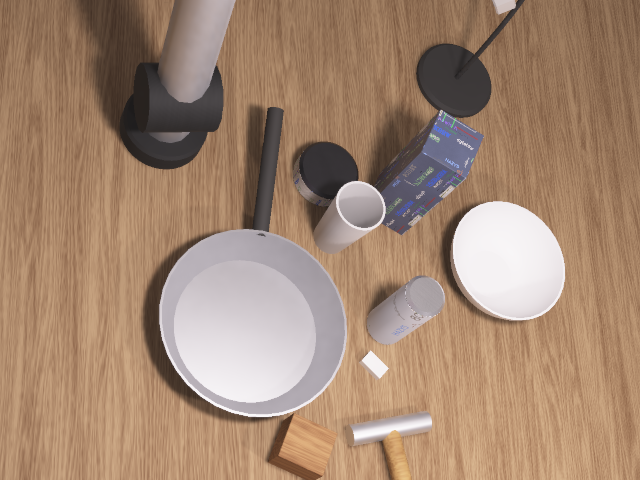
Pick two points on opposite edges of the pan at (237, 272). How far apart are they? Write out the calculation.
Real span ≈ 20.1 cm
Endpoints: (161, 296), (307, 251)
Span in pixels = √((307 − 161)² + (296 − 251)²) = 153 px
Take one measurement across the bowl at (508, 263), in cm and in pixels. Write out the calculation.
Real span ≈ 16.9 cm
Endpoints: (463, 218), (551, 306)
Span in pixels = √((551 − 463)² + (306 − 218)²) = 124 px
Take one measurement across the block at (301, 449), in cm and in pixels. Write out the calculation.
Real span ≈ 6.6 cm
Endpoints: (292, 473), (313, 422)
Span in pixels = √((313 − 292)² + (473 − 422)²) = 55 px
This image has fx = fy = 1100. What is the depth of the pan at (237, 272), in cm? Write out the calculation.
Depth = focal length × real span ÷ span in pixels = 1100 × 20.1 ÷ 153 = 144.5 cm
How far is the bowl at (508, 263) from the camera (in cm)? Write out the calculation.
Depth = focal length × real span ÷ span in pixels = 1100 × 16.9 ÷ 124 = 149.9 cm
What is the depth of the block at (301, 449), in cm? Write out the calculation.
Depth = focal length × real span ÷ span in pixels = 1100 × 6.6 ÷ 55 = 132.0 cm
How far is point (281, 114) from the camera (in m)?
1.437
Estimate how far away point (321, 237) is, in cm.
144.3
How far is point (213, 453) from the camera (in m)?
1.319
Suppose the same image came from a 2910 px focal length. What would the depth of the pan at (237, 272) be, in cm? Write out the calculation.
Depth = focal length × real span ÷ span in pixels = 2910 × 20.1 ÷ 153 = 382.3 cm
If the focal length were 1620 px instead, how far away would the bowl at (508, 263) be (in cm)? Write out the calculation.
Depth = focal length × real span ÷ span in pixels = 1620 × 16.9 ÷ 124 = 220.8 cm
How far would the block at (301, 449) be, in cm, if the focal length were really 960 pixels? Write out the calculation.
Depth = focal length × real span ÷ span in pixels = 960 × 6.6 ÷ 55 = 115.2 cm
